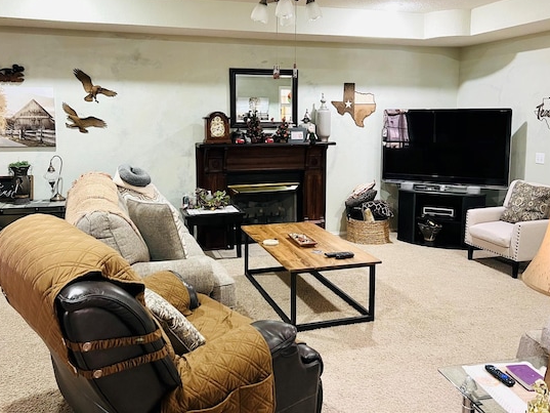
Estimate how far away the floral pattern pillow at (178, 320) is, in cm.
188.8
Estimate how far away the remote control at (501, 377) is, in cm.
189.2
